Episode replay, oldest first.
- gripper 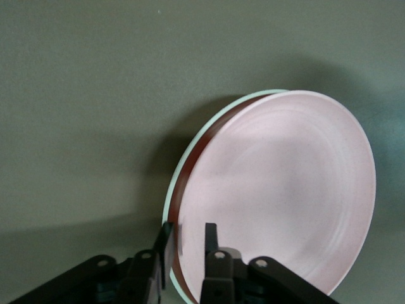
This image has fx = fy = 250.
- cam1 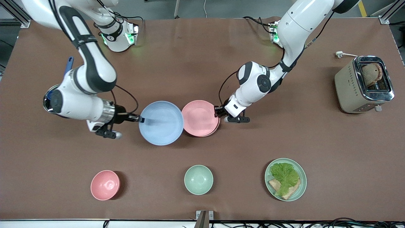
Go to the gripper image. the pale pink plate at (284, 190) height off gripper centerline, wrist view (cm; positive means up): +2.6
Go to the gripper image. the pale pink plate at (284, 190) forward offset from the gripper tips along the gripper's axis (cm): 5.4
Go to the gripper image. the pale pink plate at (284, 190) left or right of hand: right
